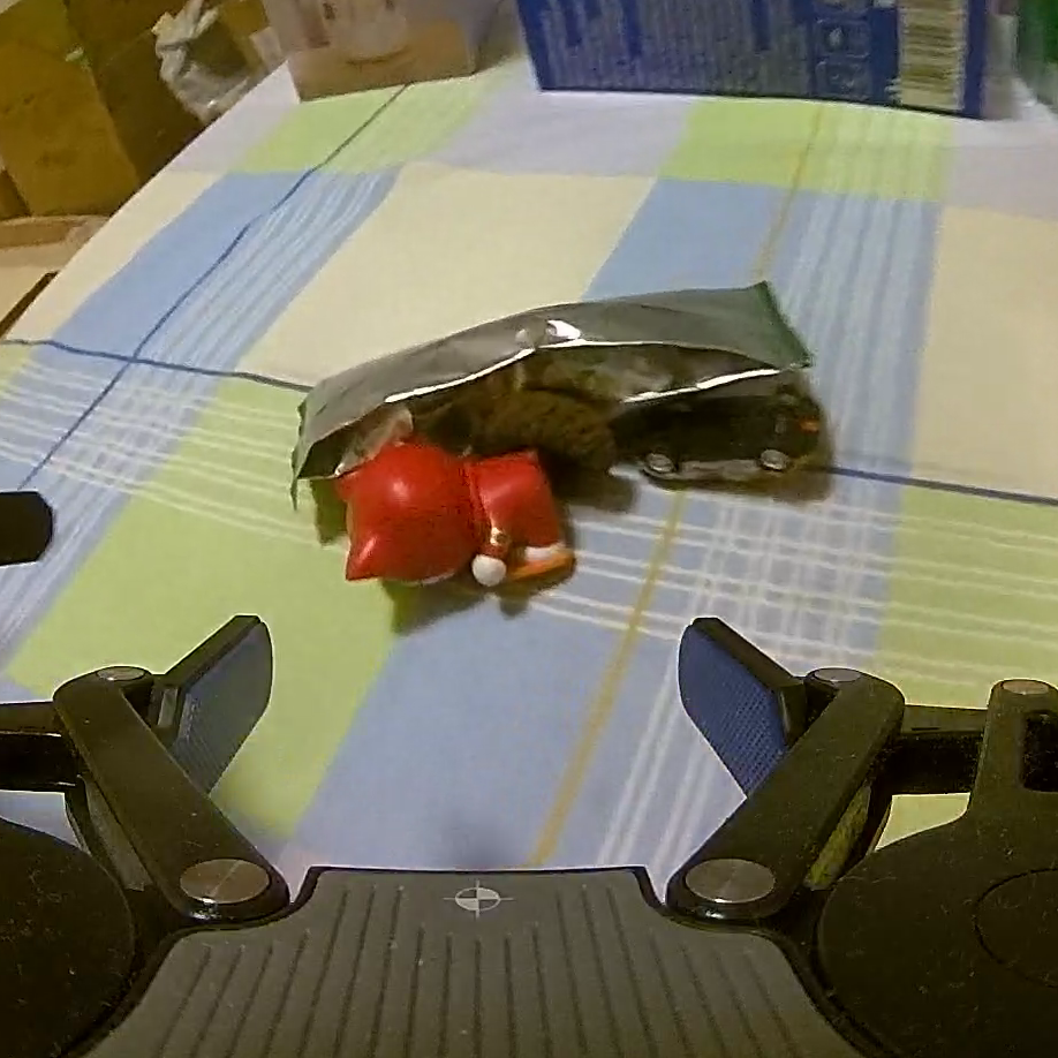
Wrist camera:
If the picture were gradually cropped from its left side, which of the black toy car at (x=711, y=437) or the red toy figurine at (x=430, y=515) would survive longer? The black toy car.
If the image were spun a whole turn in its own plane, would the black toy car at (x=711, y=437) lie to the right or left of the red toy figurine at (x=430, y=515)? Right.
